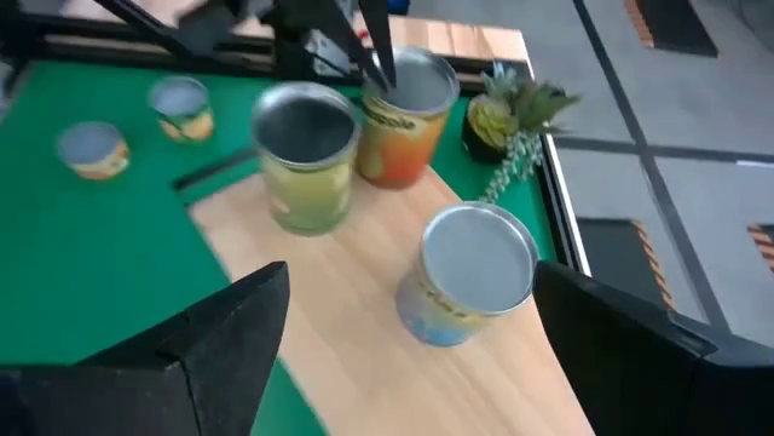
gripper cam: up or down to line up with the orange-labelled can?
up
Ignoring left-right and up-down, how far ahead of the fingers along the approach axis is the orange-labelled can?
7.1 in
